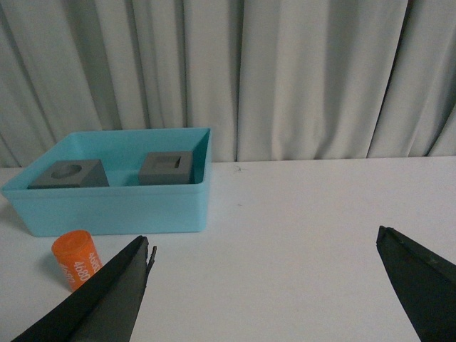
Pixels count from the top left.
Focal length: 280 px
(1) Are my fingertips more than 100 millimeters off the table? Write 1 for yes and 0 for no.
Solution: 1
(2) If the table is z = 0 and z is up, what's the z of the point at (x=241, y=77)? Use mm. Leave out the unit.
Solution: 206
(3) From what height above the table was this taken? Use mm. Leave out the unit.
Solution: 340
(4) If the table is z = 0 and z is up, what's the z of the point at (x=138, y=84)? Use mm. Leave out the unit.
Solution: 196
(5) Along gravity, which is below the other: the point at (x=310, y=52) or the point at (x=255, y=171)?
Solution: point at (x=255, y=171)
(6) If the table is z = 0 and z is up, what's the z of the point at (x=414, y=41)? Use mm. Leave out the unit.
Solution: 268
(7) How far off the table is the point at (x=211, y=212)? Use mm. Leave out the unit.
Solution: 0
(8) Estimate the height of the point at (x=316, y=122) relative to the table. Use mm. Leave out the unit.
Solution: 97
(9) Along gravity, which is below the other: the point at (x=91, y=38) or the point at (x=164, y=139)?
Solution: point at (x=164, y=139)
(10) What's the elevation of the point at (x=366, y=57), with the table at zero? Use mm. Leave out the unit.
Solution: 240
